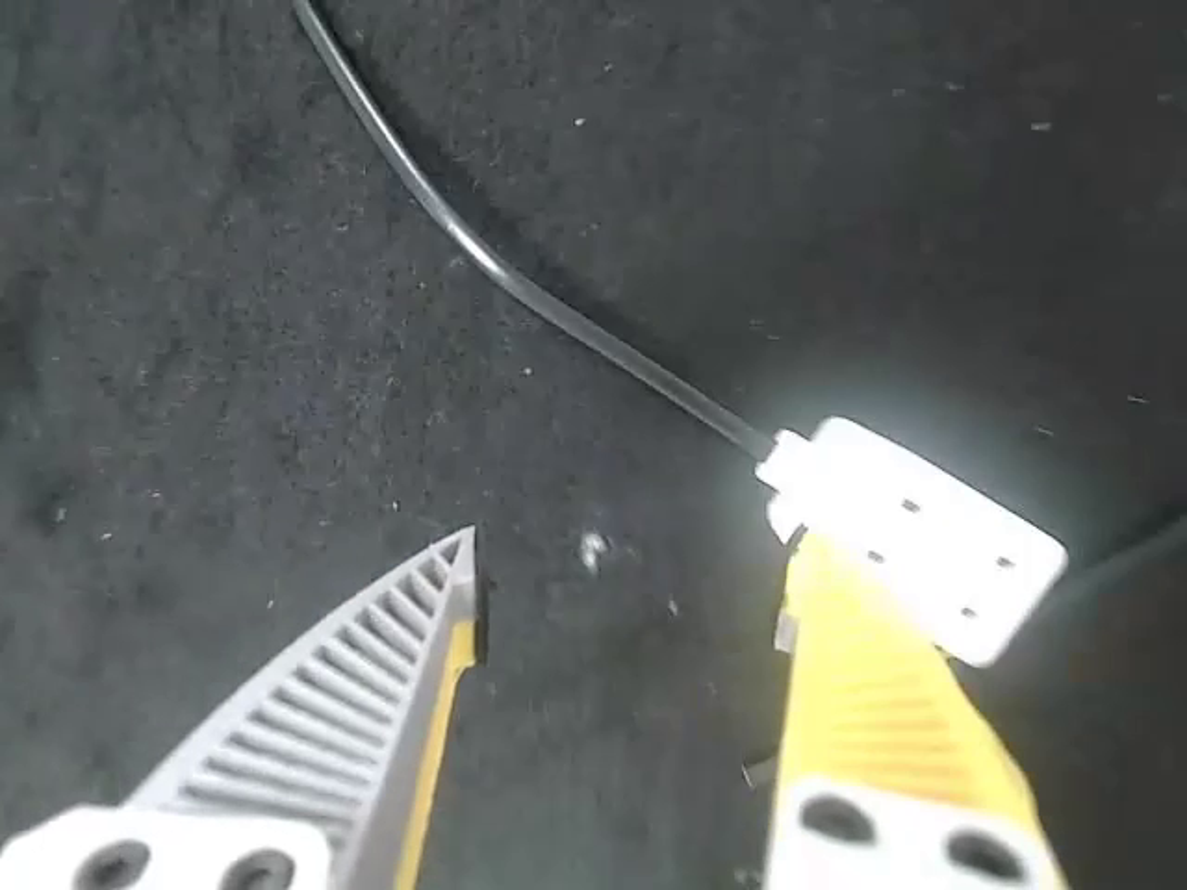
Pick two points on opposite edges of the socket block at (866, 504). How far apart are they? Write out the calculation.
Actual span ≈ 5.5 cm
Opposite edges: (777, 443), (1028, 614)
Span in pixels = √((1028 - 777)² + (614 - 443)²) = 304 px
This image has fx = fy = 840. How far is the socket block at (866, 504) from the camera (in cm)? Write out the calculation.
Distance from the camera = focal length × actual span / span in pixels = 840 × 5.5 / 304 = 15.2 cm
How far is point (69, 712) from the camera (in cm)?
19.2
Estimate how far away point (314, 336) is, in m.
0.17
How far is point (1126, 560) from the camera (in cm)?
17.7
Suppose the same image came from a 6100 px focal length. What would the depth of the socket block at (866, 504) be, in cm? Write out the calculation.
Distance from the camera = focal length × actual span / span in pixels = 6100 × 5.5 / 304 = 110.4 cm
